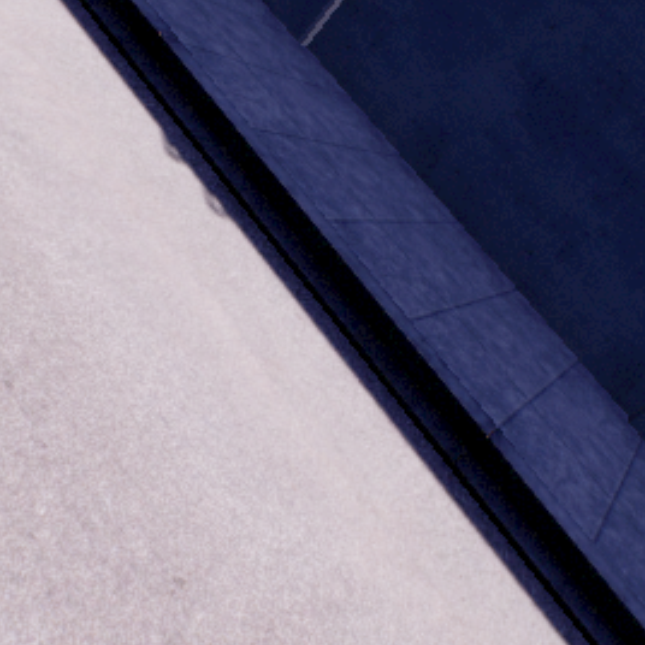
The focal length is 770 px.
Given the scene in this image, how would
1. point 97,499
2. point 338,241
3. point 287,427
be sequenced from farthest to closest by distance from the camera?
point 338,241
point 287,427
point 97,499

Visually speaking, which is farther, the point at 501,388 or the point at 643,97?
the point at 643,97

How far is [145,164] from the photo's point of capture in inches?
248

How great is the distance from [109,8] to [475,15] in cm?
515

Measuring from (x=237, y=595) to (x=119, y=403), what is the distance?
1.22m

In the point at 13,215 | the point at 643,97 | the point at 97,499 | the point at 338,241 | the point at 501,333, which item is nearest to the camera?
the point at 97,499

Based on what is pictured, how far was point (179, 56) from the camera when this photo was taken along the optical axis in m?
7.70

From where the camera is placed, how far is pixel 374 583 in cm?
467

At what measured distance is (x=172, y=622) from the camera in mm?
3400

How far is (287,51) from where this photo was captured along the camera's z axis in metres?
10.9

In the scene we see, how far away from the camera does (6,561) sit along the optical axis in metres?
3.01

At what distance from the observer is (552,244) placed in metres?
10.7

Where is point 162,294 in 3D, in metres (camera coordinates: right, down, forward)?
(-1.11, -0.17, 5.18)

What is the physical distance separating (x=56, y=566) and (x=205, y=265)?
10.1 ft

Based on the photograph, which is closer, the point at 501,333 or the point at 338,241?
the point at 338,241

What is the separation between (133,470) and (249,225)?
346cm

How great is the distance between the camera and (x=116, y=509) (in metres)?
3.62

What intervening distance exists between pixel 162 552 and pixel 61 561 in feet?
1.88

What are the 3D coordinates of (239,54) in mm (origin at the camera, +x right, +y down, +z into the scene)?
(-1024, -3116, 9259)

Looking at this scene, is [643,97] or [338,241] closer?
[338,241]

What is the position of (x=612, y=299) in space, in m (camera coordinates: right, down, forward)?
(3.68, -0.24, 10.39)

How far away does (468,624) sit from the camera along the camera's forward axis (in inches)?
200

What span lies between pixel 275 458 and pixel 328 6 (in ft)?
28.2
